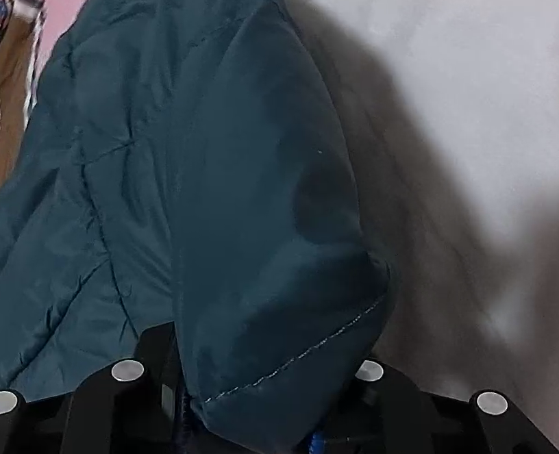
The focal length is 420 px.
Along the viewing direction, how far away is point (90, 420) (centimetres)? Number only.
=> 6.3
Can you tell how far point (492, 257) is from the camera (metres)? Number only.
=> 0.139
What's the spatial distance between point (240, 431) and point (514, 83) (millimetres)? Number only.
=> 149
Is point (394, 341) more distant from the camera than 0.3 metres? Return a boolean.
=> false
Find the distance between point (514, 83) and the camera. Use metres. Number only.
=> 0.137
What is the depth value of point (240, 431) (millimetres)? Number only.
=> 74
